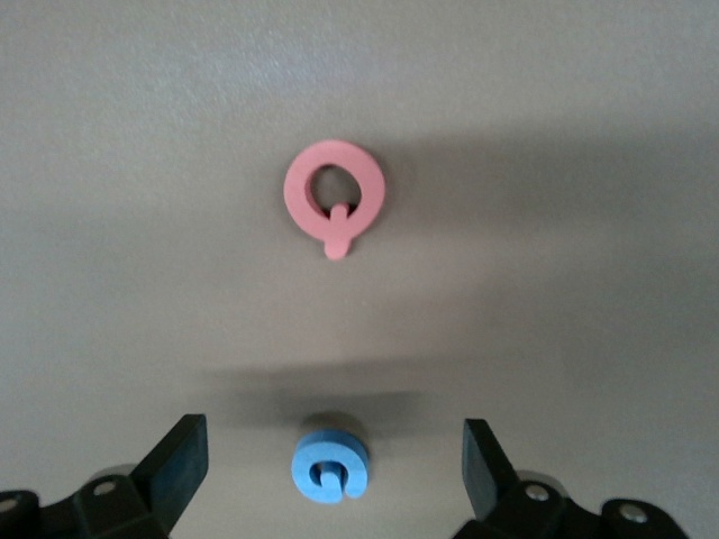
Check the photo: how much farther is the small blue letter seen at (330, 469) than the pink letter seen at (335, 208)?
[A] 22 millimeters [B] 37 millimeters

[B]

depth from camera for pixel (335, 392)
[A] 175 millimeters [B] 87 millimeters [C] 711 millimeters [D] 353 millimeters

[A]

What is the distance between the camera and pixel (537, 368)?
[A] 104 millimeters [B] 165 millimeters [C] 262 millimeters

[B]

